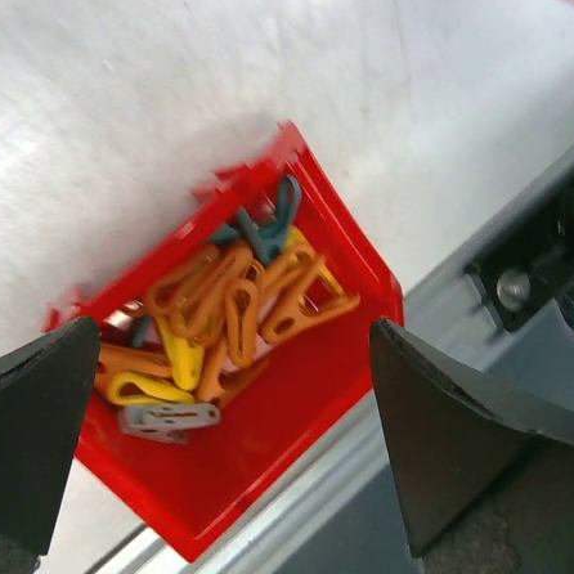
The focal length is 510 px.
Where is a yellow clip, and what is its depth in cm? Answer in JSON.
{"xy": [185, 355], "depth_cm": 26.6}
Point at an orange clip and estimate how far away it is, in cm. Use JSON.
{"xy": [291, 315], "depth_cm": 27.6}
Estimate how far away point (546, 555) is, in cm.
6.4
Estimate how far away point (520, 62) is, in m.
0.349
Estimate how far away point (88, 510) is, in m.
0.285
